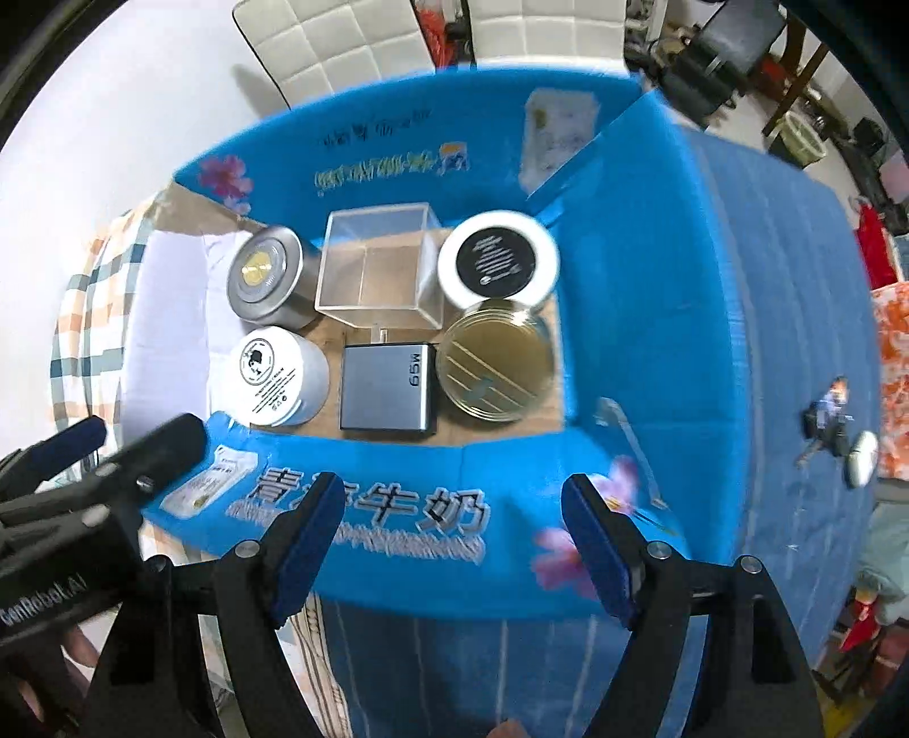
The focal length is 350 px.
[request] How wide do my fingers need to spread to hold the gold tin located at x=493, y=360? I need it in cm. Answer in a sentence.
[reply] The estimated width of the gold tin located at x=493, y=360 is 5.4 centimetres.
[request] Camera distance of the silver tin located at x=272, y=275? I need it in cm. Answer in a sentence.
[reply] The silver tin located at x=272, y=275 lies at roughly 17.8 centimetres from the camera.
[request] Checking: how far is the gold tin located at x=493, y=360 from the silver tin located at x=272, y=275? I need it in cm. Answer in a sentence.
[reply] The straight-line distance between the gold tin located at x=493, y=360 and the silver tin located at x=272, y=275 is 13.5 centimetres.
